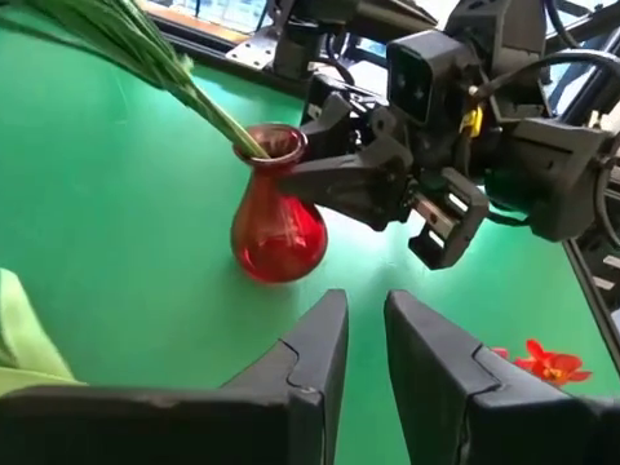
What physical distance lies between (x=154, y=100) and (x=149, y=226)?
0.20 meters

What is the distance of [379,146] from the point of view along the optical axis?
25.8 cm

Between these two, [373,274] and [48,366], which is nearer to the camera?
[48,366]

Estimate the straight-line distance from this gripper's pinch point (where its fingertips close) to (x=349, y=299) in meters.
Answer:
0.21

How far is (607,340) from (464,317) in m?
0.14

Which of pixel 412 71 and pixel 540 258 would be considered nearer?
pixel 412 71

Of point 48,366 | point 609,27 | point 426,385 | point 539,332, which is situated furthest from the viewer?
point 609,27

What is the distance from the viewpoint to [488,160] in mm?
281

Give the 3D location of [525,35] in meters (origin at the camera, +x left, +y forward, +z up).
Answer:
(-0.149, 0.286, 0.137)

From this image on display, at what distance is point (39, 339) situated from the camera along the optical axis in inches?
8.98

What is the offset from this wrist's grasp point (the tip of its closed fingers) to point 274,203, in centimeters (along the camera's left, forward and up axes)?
(3.4, 14.8, 3.8)

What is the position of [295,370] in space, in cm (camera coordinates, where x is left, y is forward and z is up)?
(0.2, 6.4, -2.1)

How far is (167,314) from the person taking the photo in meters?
0.27

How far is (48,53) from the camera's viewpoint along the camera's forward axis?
46.9 cm

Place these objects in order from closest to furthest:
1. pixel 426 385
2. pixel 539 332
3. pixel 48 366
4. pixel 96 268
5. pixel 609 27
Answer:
pixel 426 385
pixel 48 366
pixel 96 268
pixel 539 332
pixel 609 27

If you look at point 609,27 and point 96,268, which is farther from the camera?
point 609,27

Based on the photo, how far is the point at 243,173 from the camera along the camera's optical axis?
402 millimetres

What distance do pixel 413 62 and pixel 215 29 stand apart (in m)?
0.49

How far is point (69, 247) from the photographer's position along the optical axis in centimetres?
28.5

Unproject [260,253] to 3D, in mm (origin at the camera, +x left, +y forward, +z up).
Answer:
(32, 268, -14)

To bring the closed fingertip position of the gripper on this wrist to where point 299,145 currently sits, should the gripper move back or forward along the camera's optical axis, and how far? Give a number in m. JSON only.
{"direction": "forward", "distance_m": 0.143}

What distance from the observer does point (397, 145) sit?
25.2 centimetres

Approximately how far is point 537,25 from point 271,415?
0.35m

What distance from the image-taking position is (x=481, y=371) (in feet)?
0.20

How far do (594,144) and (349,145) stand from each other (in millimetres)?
149

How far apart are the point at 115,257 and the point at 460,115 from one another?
244 millimetres

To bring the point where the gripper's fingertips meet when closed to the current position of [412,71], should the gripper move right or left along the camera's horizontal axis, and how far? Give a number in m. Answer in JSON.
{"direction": "right", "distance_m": 0.048}
